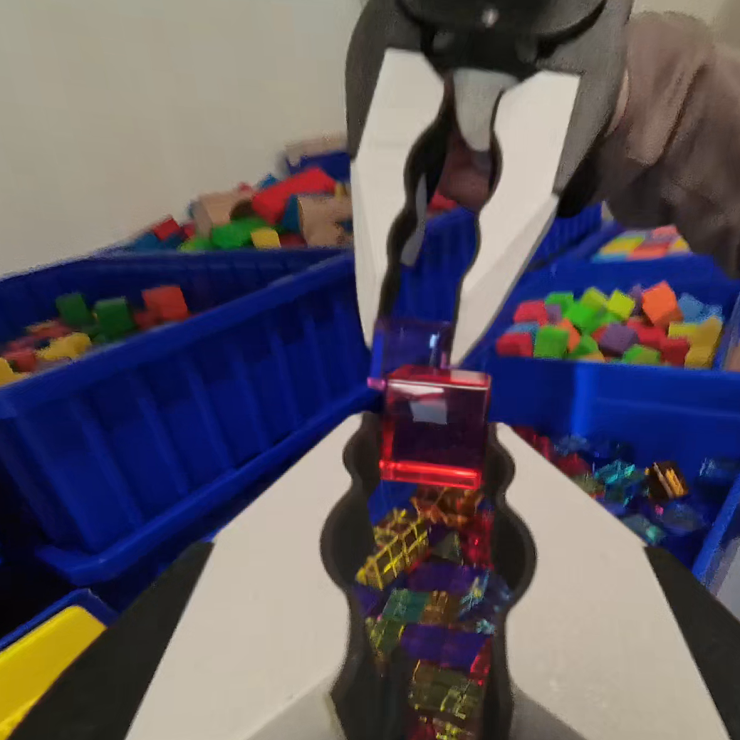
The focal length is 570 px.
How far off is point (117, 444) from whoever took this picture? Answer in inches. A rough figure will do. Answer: 12 in
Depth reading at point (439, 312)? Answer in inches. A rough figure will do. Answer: 21 in
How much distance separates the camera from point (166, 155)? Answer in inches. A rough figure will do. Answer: 31 in
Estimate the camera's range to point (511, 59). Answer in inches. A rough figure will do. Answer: 9 in
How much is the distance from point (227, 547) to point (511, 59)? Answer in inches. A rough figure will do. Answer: 8 in
